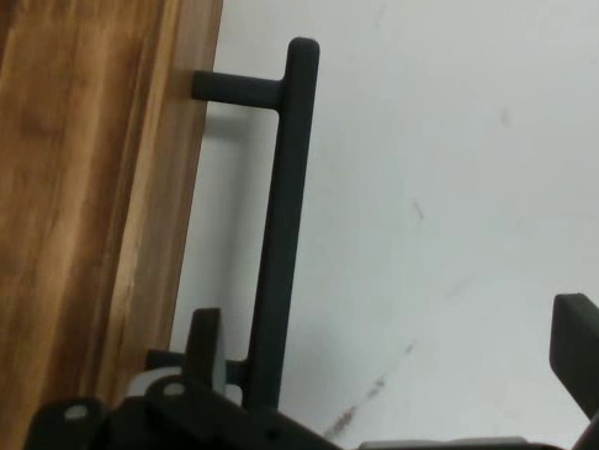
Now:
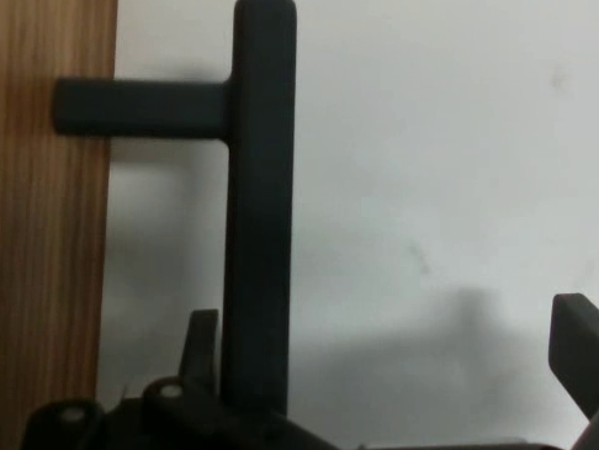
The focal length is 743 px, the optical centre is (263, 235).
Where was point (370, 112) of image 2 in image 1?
[406, 125]
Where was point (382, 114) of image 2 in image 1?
[413, 126]
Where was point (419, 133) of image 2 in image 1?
[433, 139]
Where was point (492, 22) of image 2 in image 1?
[479, 83]
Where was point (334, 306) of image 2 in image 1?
[377, 229]
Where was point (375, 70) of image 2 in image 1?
[410, 102]
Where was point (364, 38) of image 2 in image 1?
[405, 84]
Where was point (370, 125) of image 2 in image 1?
[405, 131]
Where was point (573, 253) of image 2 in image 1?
[515, 212]
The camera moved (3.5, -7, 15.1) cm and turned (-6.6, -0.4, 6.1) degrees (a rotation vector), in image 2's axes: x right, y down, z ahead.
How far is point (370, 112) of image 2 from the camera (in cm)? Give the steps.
Match in image 1: (406, 125)
Lens distortion: small
Without the rotation = (406, 125) rotated by (6.6, 0.4, -6.1) degrees = (398, 20)
Shift in y = 20 − 112 = -92 px
Pixels from centre = 20 − 235 = -215 px
Depth = (focal length × move down − pixels from centre × move ahead) / shift = (743 × (-7) − (-215) × 15.1) / (-92) = (-5201 − (-3246.5)) / (-92) = -1954.5 / (-92) = 21.2 cm
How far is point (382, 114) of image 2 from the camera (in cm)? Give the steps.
Match in image 1: (413, 126)
Lens distortion: small
Without the rotation = (413, 126) rotated by (6.6, 0.4, -6.1) degrees = (405, 20)
Shift in y = 20 − 114 = -94 px
Pixels from centre = 20 − 235 = -215 px
Depth = (focal length × move down − pixels from centre × move ahead) / shift = (743 × (-7) − (-215) × 15.1) / (-94) = (-5201 − (-3246.5)) / (-94) = -1954.5 / (-94) = 20.8 cm
